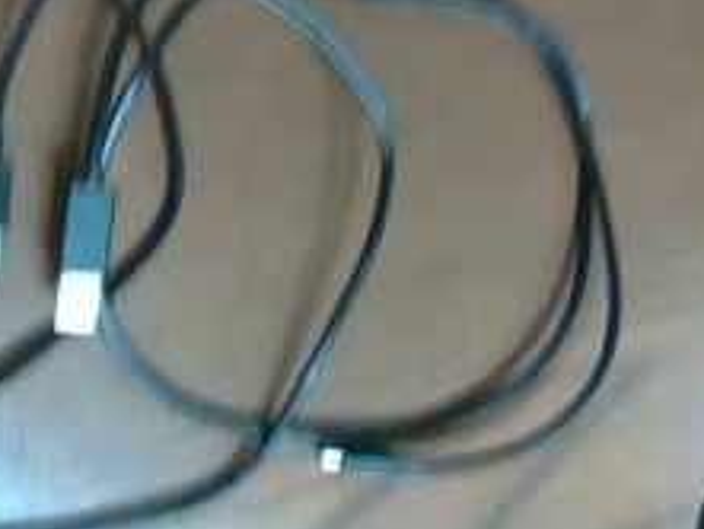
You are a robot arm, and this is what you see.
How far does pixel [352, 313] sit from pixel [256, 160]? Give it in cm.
6.2

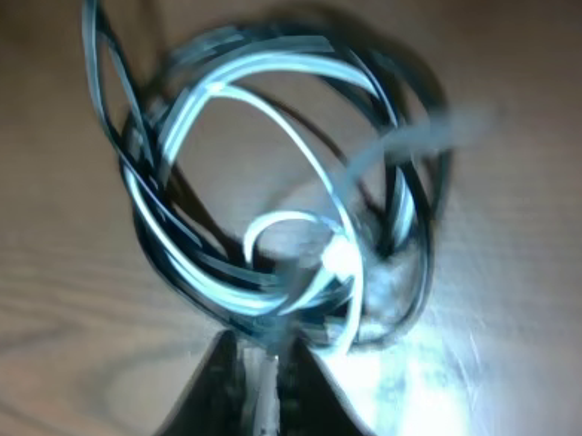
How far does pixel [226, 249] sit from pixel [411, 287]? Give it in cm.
7.6

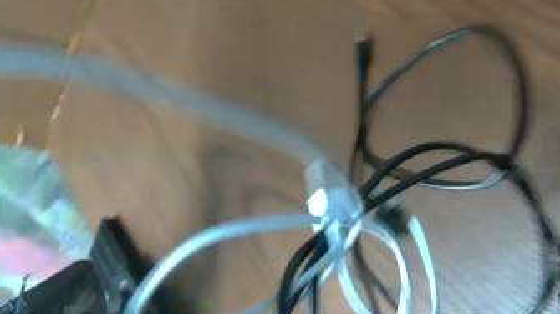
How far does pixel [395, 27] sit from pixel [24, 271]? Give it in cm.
101.8

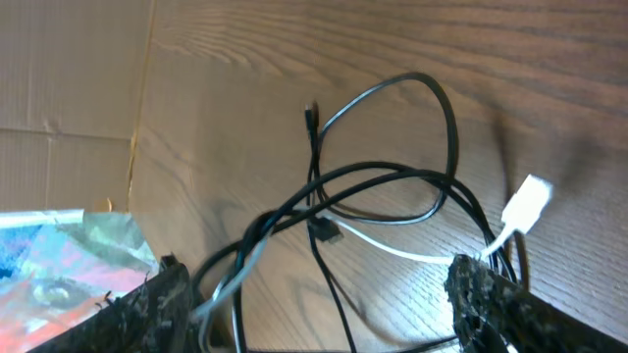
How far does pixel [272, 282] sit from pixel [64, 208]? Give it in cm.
73.0

